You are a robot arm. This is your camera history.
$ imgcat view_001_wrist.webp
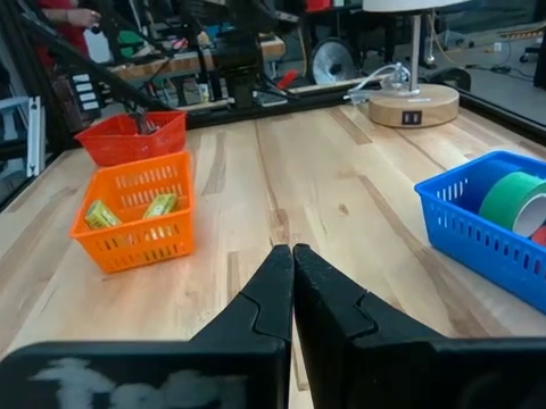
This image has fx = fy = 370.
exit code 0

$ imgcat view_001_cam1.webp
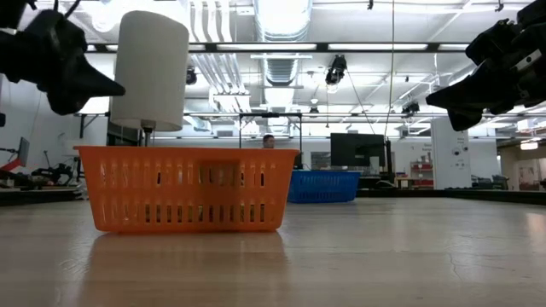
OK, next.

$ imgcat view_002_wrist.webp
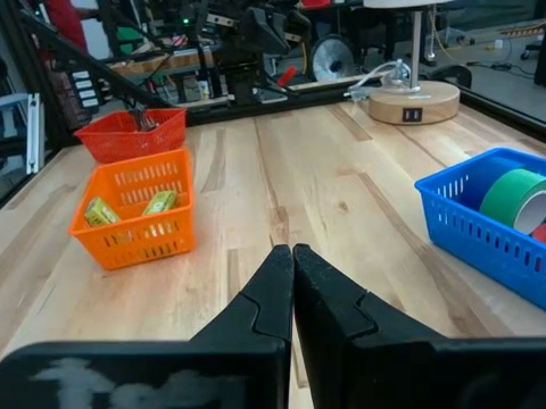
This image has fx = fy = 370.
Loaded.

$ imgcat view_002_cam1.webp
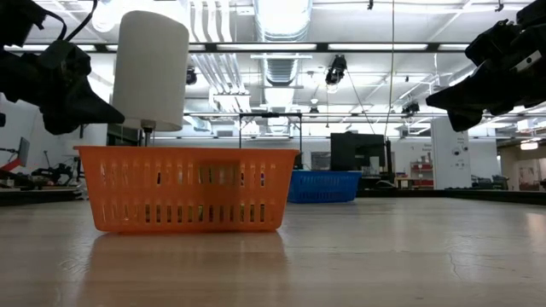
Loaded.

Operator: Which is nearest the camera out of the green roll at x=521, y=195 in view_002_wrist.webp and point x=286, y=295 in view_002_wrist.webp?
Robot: point x=286, y=295 in view_002_wrist.webp
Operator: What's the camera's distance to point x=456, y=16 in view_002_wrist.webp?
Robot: 413.0 centimeters
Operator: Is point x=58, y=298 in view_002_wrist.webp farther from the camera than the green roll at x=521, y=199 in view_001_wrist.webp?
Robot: yes
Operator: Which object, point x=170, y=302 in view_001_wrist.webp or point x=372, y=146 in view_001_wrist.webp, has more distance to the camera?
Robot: point x=372, y=146 in view_001_wrist.webp
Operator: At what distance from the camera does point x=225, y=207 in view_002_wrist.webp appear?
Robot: 43.3 centimeters
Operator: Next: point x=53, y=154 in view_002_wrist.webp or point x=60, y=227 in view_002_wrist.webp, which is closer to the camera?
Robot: point x=60, y=227 in view_002_wrist.webp
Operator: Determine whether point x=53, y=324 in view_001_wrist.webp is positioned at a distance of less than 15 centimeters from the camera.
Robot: no
